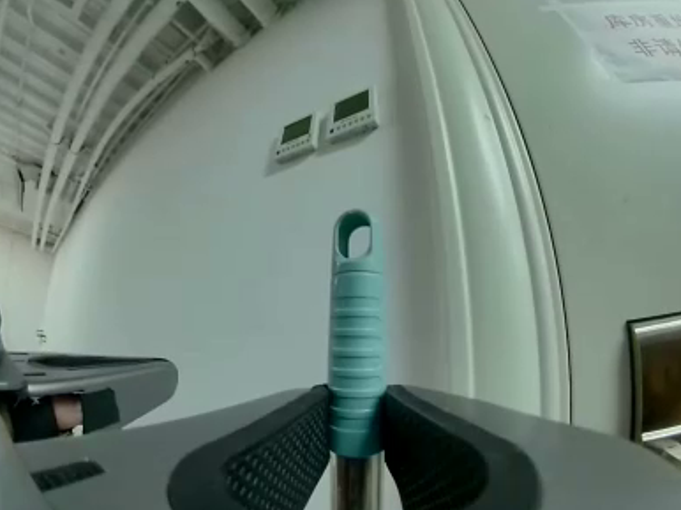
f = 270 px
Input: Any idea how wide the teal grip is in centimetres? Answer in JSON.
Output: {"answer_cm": 2.1}
